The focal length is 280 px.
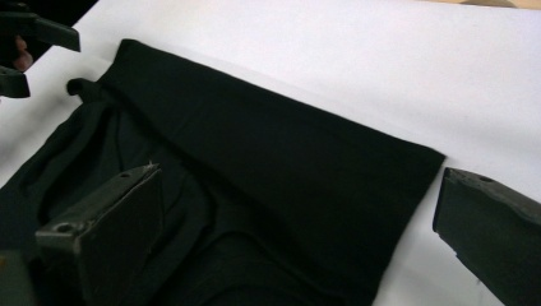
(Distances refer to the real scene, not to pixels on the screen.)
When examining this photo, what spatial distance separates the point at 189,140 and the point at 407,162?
6.52 inches

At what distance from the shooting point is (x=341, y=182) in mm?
171

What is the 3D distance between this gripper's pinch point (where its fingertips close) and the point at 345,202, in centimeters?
6.8

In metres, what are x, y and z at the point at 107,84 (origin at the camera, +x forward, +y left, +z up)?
(0.331, 0.195, 0.082)

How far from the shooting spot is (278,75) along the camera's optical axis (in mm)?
240

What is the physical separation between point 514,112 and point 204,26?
0.30 m

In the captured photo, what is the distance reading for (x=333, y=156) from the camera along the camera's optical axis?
0.18 meters

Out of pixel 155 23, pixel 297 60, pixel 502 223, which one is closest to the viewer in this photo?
pixel 502 223

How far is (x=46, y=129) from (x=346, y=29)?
0.36 metres

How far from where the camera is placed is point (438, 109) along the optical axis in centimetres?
17.6

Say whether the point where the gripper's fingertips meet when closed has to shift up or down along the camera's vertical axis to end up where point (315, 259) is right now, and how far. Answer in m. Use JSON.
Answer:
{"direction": "down", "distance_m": 0.053}

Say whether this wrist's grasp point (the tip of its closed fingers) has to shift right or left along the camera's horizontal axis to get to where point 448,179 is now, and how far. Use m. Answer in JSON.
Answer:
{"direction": "right", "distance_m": 0.047}

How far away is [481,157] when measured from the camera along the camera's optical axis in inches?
6.06

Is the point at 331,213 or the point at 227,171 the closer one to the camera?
the point at 331,213

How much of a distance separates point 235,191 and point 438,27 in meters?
0.19

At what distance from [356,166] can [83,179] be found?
0.24m

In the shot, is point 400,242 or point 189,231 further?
point 189,231

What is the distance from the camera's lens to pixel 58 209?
249mm

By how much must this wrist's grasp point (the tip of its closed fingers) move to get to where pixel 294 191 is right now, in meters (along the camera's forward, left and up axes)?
(0.067, -0.007, -0.019)

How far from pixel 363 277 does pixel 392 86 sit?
0.13 m

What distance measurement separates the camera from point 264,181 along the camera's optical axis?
0.624ft

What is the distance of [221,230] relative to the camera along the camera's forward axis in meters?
0.18

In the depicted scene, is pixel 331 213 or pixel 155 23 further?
pixel 155 23

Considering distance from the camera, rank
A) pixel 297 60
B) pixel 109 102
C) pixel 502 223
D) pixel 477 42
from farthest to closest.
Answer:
pixel 109 102 > pixel 297 60 > pixel 477 42 > pixel 502 223

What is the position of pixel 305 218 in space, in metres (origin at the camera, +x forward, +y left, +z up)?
(0.169, -0.022, -0.040)

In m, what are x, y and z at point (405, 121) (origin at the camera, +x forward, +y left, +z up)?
(0.180, -0.088, 0.020)

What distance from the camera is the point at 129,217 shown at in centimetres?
7.1
